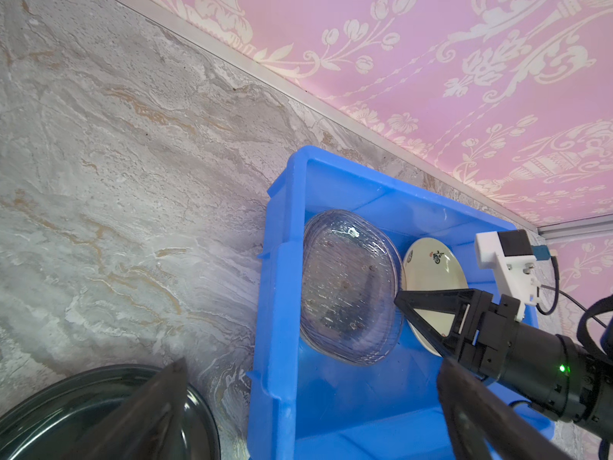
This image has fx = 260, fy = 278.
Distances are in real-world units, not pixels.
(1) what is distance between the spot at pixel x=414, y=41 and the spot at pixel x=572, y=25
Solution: Roughly 15.2 cm
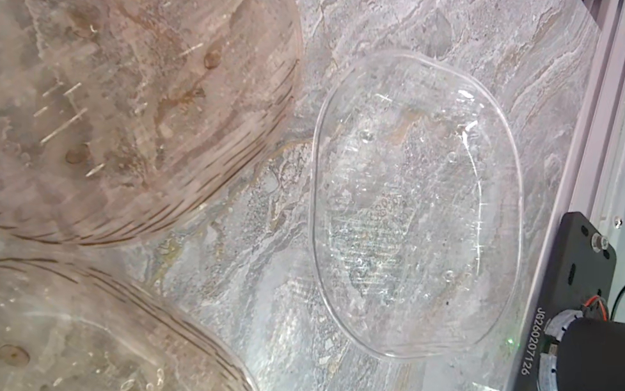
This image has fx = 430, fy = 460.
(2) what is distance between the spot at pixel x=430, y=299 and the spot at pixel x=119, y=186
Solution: Roughly 16.4 cm
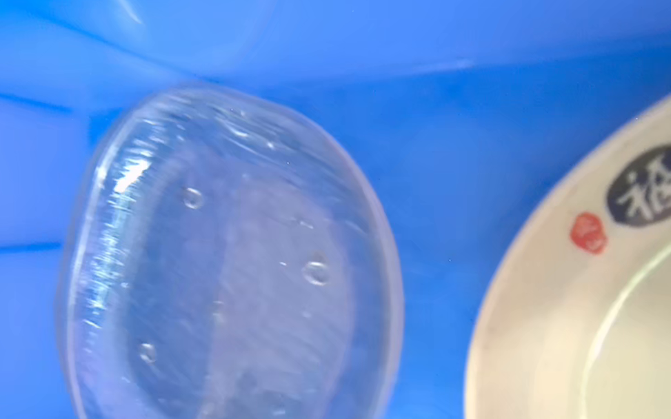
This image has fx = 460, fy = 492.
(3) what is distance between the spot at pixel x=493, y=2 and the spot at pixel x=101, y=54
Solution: Roughly 10.1 cm
